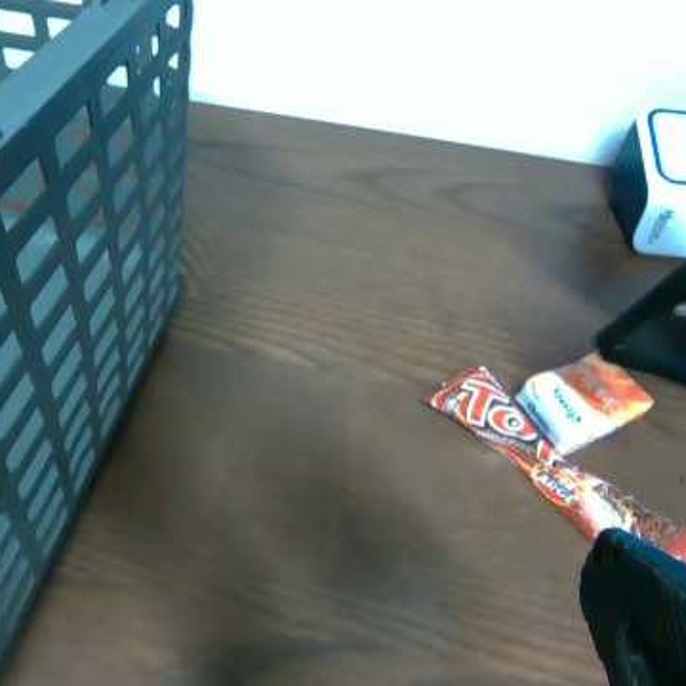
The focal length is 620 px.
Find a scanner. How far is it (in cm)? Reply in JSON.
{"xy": [679, 162], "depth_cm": 52.8}
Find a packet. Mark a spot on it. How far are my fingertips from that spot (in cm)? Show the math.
Where the fingertips would meet: at (278, 562), depth ≈ 9.5 cm
Packet: at (587, 404), depth ≈ 40.4 cm
Forward = object depth - fingertip depth = 40.4 - 9.5 = 30.9 cm
Right of the fingertips ≈ 20.0 cm
Down from the fingertips ≈ 0.6 cm
Distance = √(forward² + right² + down²) = √(30.9² + 20.0² + 0.6²) = 36.8 cm
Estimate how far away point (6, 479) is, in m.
0.24
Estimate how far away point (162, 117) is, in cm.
29.9
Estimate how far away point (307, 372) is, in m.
0.45
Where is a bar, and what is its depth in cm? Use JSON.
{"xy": [566, 473], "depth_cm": 38.5}
